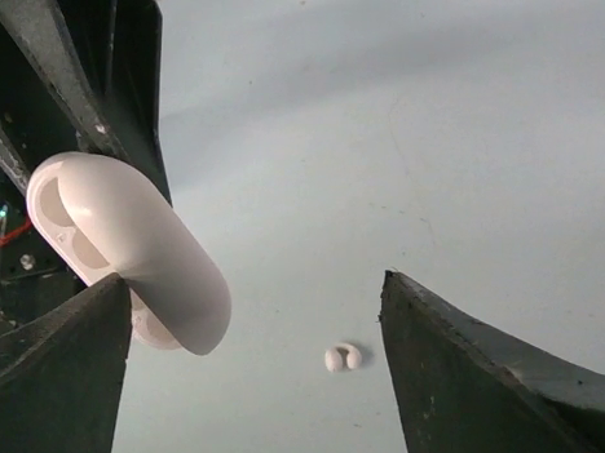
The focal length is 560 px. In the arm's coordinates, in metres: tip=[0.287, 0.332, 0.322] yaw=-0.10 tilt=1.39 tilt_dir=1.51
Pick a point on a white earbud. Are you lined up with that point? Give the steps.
White earbud: at (354, 358)
Going straight down, the gripper lands at: (350, 436)
Offset right in the picture ≈ 0.008 m
Offset up in the picture ≈ 0.056 m
Picture right, in the arm's axes = (cos(yaw), sin(yaw)) = (cos(-0.10), sin(-0.10)) = (0.995, -0.100)
Picture up, in the arm's axes = (-sin(yaw), cos(yaw)) = (0.100, 0.995)
Move = offset right × picture right + offset up × picture up = 0.008 × (0.995, -0.100) + 0.056 × (0.100, 0.995) = (0.014, 0.055) m
New position = tip + move = (0.287, 0.332) + (0.014, 0.055) = (0.301, 0.387) m
Distance to move = √(0.014² + 0.055²) = 0.057 m
Lined up (within 0.02 m)? 0.057 ≥ 0.02, so no
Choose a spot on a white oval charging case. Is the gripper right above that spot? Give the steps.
White oval charging case: at (102, 216)
Going straight down, the gripper lands at: (350, 436)
Offset right in the picture ≈ -0.032 m
Offset up in the picture ≈ 0.010 m
Picture right, in the arm's axes = (cos(yaw), sin(yaw)) = (cos(-0.10), sin(-0.10)) = (0.995, -0.100)
Picture up, in the arm's axes = (-sin(yaw), cos(yaw)) = (0.100, 0.995)
Move = offset right × picture right + offset up × picture up = -0.032 × (0.995, -0.100) + 0.010 × (0.100, 0.995) = (-0.031, 0.013) m
New position = tip + move = (0.287, 0.332) + (-0.031, 0.013) = (0.256, 0.345) m
Distance to move = √((-0.031)² + 0.013²) = 0.034 m
Lined up (within 0.02 m)? 0.034 ≥ 0.02, so no
